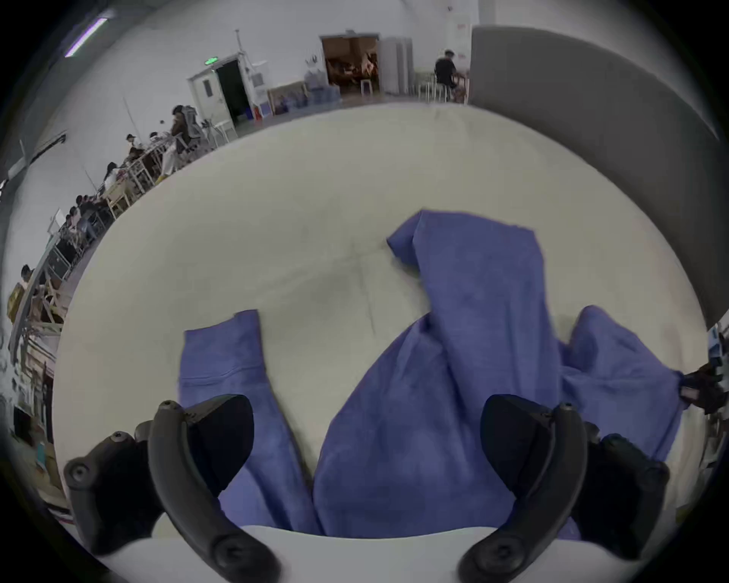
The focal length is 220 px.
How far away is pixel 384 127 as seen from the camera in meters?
0.400

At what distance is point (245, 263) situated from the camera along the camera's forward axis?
190mm

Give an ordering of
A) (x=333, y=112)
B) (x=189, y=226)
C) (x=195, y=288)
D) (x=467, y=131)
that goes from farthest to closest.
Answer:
(x=333, y=112), (x=467, y=131), (x=189, y=226), (x=195, y=288)

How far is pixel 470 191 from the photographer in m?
0.225

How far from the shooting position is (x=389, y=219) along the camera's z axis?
20.4cm

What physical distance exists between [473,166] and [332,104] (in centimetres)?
536.7

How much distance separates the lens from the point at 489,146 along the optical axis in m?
0.325

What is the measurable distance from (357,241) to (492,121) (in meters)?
0.718

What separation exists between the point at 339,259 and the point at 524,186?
0.953 feet

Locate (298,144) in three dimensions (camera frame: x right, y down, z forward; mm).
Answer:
(-146, -326, 389)

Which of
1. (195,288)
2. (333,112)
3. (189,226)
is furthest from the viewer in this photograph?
(333,112)

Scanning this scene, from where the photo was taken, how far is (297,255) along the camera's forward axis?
0.617 feet

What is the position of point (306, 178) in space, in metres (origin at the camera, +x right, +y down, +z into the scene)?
(-0.082, -0.161, 0.274)

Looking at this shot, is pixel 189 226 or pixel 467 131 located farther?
pixel 467 131

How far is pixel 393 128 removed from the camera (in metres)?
0.392

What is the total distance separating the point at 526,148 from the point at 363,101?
493.2 centimetres

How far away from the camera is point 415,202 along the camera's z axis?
21.7cm

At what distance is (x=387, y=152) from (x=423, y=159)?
0.210ft

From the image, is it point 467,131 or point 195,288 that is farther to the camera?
point 467,131

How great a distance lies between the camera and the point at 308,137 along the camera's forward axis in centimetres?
40.7

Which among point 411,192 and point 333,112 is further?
point 333,112

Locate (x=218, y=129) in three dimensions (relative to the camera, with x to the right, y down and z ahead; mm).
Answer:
(-3071, -3435, 2981)

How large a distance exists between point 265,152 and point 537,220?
1.743 ft
